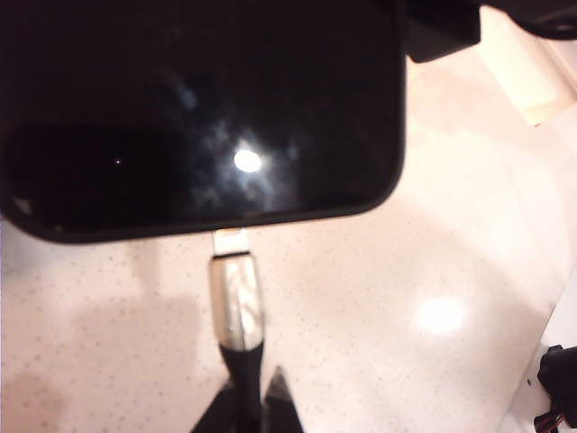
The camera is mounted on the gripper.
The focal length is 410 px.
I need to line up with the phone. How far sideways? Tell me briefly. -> Estimate: 14 mm left.
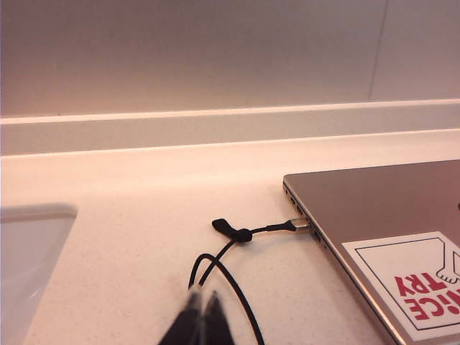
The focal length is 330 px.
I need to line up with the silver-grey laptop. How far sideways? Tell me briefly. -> Estimate: 143 mm right.
